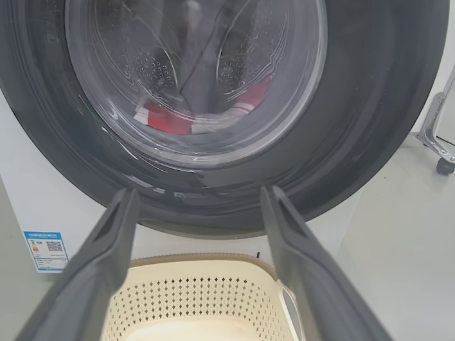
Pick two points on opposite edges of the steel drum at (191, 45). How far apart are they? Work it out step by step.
Physical size ≈ 31.5 cm
Opposite edges: (67, 45), (324, 45)
Apparent size = 324 − 67 = 257 px
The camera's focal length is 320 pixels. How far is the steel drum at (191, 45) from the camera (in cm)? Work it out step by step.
Depth = focal length × physical size ÷ apparent size = 320 × 31.5 ÷ 257 = 39.2 cm
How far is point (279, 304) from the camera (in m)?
0.434
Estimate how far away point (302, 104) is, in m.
0.414
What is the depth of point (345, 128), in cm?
37.8
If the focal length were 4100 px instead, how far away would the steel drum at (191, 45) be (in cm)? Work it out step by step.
Depth = focal length × physical size ÷ apparent size = 4100 × 31.5 ÷ 257 = 502.5 cm
